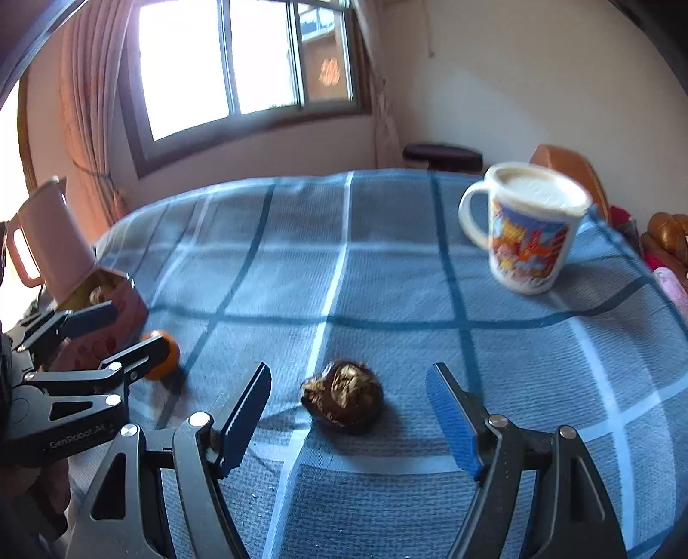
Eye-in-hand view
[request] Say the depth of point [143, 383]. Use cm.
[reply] 15.8
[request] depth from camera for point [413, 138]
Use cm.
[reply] 204.4
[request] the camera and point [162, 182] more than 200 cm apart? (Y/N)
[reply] N.
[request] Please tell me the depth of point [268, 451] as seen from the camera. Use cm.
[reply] 12.5
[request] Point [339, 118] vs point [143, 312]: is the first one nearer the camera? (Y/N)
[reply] N.
